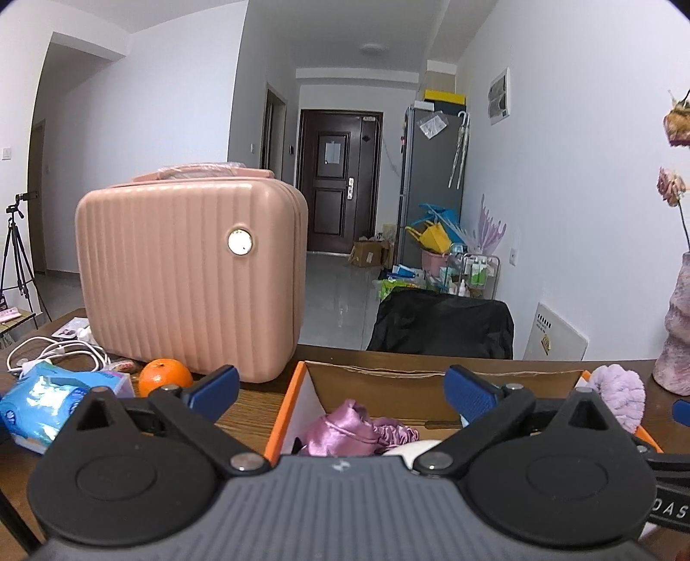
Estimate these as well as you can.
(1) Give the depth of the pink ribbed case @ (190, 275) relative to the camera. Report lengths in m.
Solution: 0.312 m.
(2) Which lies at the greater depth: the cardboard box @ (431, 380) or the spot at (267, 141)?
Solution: The spot at (267, 141).
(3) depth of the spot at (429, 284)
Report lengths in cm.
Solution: 247.7 cm.
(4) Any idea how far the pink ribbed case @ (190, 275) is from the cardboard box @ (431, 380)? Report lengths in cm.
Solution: 26.8 cm.
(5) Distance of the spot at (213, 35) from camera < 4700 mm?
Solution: Yes.
